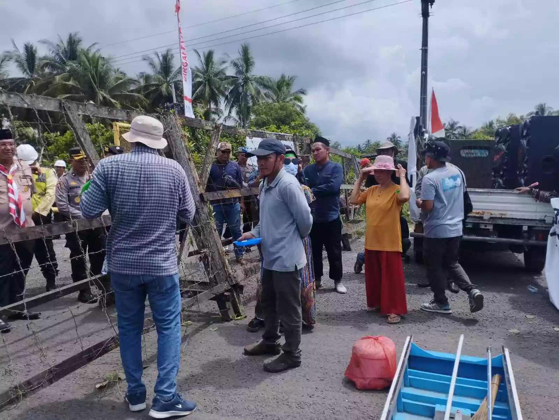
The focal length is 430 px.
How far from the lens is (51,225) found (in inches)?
126

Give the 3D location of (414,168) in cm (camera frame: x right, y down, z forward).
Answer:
(230, -70, 734)

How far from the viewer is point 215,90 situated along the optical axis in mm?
35156

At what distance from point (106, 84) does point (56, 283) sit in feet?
88.0

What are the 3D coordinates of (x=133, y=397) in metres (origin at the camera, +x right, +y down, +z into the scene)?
(-0.97, 1.25, 2.87)

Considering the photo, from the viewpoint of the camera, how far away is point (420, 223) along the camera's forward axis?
6.33 metres

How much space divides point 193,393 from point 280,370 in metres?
0.70

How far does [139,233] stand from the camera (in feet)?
8.93

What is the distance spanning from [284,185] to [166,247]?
1.05 meters

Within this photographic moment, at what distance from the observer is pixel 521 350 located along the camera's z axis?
12.7ft

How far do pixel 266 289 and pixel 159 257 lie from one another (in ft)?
3.84

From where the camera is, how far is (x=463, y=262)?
23.9 ft

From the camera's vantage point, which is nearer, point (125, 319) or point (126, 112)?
point (125, 319)

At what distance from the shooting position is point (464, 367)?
10.5 feet

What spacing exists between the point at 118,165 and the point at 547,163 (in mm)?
6656

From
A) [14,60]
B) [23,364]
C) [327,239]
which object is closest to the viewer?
[23,364]

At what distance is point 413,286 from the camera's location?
5969 millimetres

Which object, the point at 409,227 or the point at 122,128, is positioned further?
the point at 409,227

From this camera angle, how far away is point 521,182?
7.32m

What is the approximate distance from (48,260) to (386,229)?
421 cm

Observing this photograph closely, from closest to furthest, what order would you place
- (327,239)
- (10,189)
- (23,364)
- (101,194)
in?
(101,194), (23,364), (10,189), (327,239)

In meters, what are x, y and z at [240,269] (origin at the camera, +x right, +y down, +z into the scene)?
(-0.45, 0.69, 5.00)
